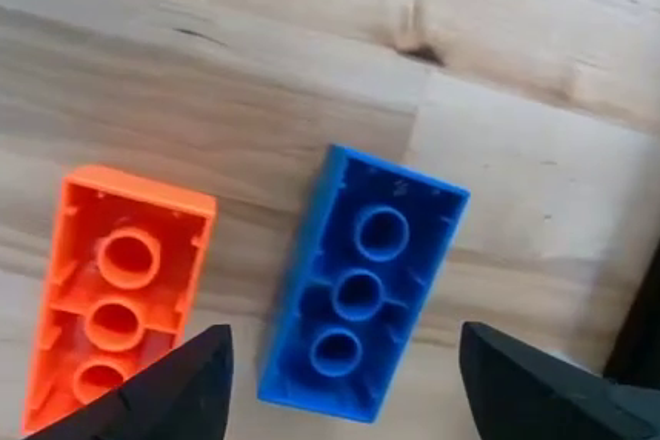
Suppose two copies of the orange-red block at <119, 310> slid sideways at the same speed in opposite directions. Which way, left or right, is the one that exits the photo last going?
Right.
Turn this picture upside down. Is the orange-red block at <119, 310> then on the left or right of the blue block at <360, 282>?
Right.
